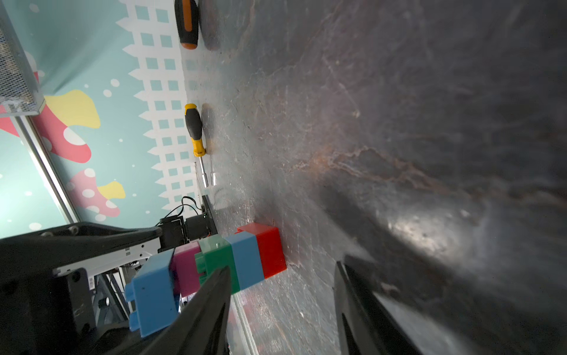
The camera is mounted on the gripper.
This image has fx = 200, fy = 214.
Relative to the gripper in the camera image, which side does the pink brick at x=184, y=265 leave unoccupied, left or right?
right
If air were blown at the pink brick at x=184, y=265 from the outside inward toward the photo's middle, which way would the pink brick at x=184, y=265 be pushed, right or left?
right
